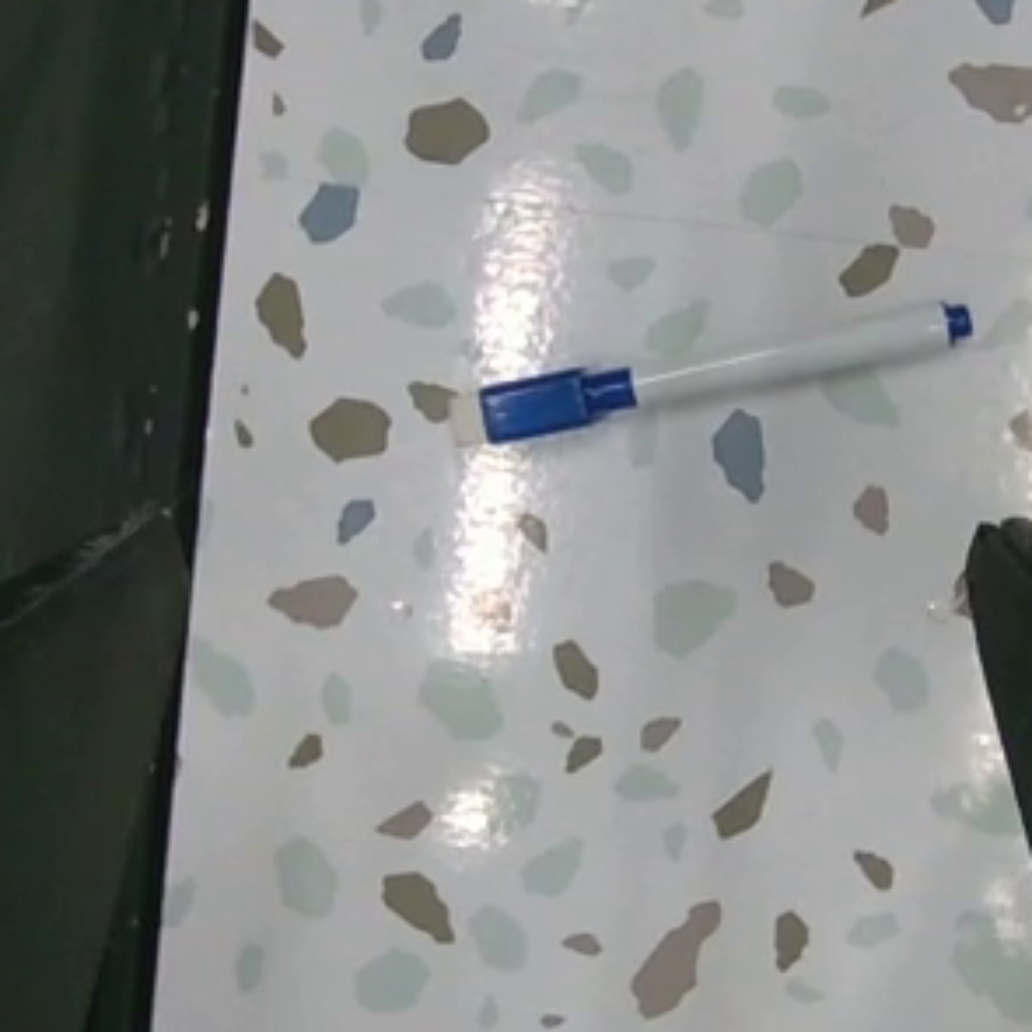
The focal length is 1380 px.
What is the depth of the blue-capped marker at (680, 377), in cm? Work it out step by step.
Physical span ≈ 11.4 cm
Edges: (451, 423), (969, 320)
Apparent span = √((969 - 451)² + (423 - 320)²) = 528 px
Distance from the camera = focal length · physical span / apparent span = 1380 · 11.4 / 528 = 29.8 cm
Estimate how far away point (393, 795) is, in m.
0.318
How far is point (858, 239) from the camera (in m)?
0.294
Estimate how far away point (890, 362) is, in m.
0.294
